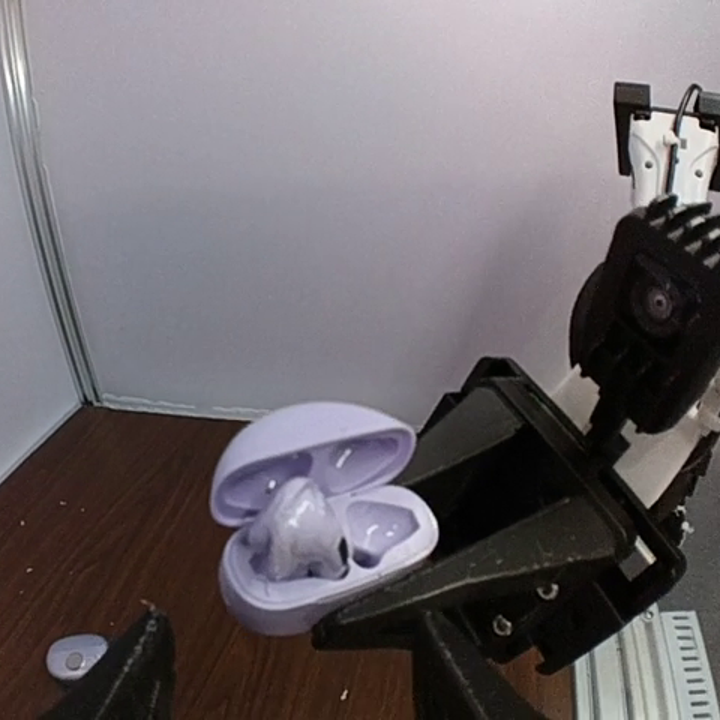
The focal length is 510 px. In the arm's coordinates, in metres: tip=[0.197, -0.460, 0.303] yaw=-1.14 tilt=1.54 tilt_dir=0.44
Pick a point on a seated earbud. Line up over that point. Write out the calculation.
Seated earbud: pixel (296, 536)
Going straight down, the gripper lands at: (293, 637)
Gap right in the image ~ 0.004 m
Gap up in the image ~ 0.004 m
Image right, in the arm's axes = (cos(yaw), sin(yaw)) = (cos(-1.14), sin(-1.14)) = (0.418, -0.909)
Image up, in the arm's axes = (-sin(yaw), cos(yaw)) = (0.909, 0.418)
Move = gap right * image right + gap up * image up = 0.004 * (0.418, -0.909) + 0.004 * (0.909, 0.418) = (0.005, -0.002) m
Target = tip + move = (0.197, -0.460) + (0.005, -0.002) = (0.202, -0.462) m
Length of the move = sqrt(0.005**2 + (-0.002)**2) = 0.005 m
Lined up to begin with (within 0.02 m)? 0.005 < 0.02, so yes
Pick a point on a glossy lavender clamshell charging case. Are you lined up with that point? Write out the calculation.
Glossy lavender clamshell charging case: pixel (353, 449)
Going straight down, the gripper lands at: (293, 637)
Gap right in the image ~ 0.017 m
Gap up in the image ~ 0.029 m
Image right, in the arm's axes = (cos(yaw), sin(yaw)) = (cos(-1.14), sin(-1.14)) = (0.418, -0.909)
Image up, in the arm's axes = (-sin(yaw), cos(yaw)) = (0.909, 0.418)
Move = gap right * image right + gap up * image up = 0.017 * (0.418, -0.909) + 0.029 * (0.909, 0.418) = (0.033, -0.003) m
Target = tip + move = (0.197, -0.460) + (0.033, -0.003) = (0.230, -0.463) m
Length of the move = sqrt(0.033**2 + (-0.003)**2) = 0.033 m
Lined up (within 0.02 m)? 0.033 >= 0.02, so no
